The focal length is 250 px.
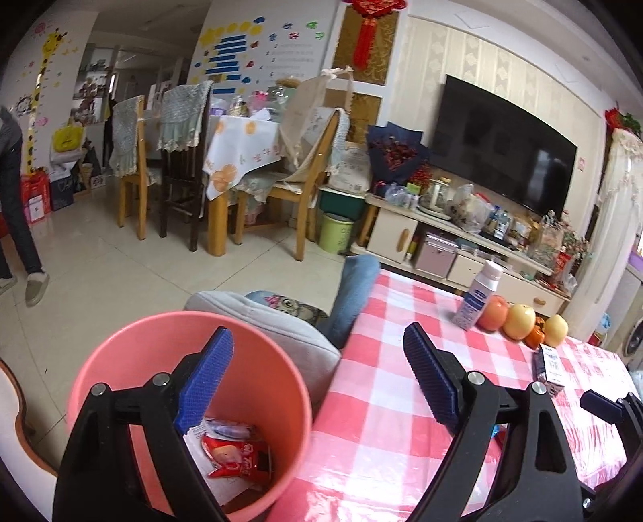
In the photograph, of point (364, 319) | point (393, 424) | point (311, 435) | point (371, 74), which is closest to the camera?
point (311, 435)

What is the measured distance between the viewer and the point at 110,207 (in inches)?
64.13

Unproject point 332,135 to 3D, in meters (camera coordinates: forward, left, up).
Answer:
(1.144, -0.075, 0.651)

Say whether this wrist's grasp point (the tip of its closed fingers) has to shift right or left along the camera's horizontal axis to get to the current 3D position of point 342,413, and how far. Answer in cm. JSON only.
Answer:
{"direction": "right", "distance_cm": 2.6}

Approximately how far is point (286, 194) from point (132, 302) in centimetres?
97.0

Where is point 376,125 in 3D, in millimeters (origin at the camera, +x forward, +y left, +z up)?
(1488, -405, 944)

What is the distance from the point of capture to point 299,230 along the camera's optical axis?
1.411m

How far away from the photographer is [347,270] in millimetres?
560

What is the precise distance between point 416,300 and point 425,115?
150.9 centimetres

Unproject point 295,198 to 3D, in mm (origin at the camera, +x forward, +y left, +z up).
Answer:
(1329, 121, 349)

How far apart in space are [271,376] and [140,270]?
1.206 meters

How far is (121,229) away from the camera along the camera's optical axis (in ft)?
4.442

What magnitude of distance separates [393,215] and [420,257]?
30.5cm

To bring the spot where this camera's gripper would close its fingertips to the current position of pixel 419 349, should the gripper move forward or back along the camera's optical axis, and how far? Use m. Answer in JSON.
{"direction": "back", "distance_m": 0.038}

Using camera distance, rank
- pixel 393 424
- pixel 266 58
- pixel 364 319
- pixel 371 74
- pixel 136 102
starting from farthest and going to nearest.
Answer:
1. pixel 266 58
2. pixel 371 74
3. pixel 136 102
4. pixel 364 319
5. pixel 393 424

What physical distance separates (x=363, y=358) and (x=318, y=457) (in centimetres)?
15.2

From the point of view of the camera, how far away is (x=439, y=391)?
71 mm

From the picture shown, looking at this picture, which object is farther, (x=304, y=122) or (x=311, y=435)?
(x=304, y=122)

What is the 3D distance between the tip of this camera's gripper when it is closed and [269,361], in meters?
0.122

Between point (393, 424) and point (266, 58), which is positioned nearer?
point (393, 424)

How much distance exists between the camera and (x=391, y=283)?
0.509m

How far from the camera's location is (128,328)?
0.613 feet

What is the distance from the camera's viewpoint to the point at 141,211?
121.9 centimetres

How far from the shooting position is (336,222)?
5.158ft

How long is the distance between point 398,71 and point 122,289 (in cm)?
213.9

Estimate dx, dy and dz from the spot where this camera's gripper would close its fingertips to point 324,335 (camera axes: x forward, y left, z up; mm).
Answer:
(302, -12, -97)

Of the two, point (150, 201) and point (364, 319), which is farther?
point (150, 201)
